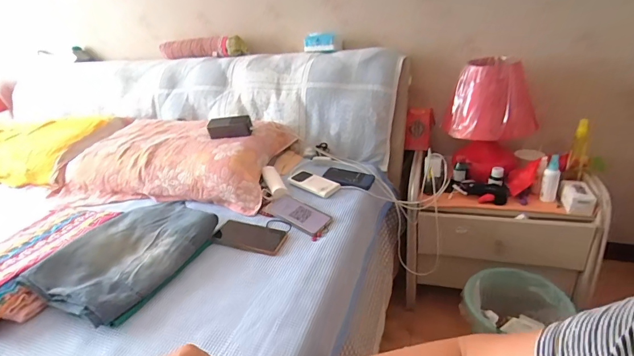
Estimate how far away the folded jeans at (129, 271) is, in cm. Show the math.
Endpoints: (62, 309), (214, 213)
Actual size ≈ 39.1 cm
Size in pixels = √((214 - 62)² + (309 - 213)²) = 180 px
Focal length ≈ 350 px
Depth = focal length · actual size / size in pixels = 350 · 39.1 / 180 = 76.0 cm
